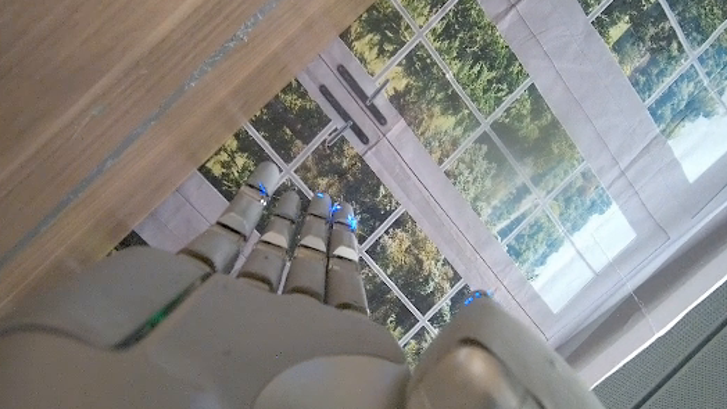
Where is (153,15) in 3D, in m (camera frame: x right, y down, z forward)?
(-0.130, -0.107, 0.192)

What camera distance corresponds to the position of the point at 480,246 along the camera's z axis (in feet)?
2.095

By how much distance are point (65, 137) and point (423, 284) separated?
0.571m

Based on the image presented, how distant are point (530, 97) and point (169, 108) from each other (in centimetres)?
60.7

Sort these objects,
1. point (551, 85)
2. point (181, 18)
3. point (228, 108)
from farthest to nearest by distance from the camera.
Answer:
point (551, 85)
point (228, 108)
point (181, 18)

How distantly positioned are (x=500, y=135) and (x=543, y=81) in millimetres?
121

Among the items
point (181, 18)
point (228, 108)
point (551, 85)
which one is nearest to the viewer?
point (181, 18)

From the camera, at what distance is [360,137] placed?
1.894 feet

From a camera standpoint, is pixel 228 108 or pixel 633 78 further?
pixel 633 78

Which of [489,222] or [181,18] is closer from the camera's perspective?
[181,18]

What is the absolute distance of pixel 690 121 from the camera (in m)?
0.665

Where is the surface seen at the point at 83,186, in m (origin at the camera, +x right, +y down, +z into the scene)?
(-0.266, -0.015, 0.285)

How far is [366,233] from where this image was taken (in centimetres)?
60.2

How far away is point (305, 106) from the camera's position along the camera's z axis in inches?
21.85

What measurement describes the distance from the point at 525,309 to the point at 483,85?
437mm

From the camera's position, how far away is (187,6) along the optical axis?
0.209 m

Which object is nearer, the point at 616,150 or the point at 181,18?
the point at 181,18

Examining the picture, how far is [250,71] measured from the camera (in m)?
0.375

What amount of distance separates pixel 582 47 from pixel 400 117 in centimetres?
37.0

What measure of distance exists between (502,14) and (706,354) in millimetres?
1398

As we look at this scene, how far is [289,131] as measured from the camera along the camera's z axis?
0.555 m

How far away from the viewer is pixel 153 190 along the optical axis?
0.448 m

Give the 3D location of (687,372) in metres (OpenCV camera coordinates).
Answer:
(1.169, 0.565, 1.142)
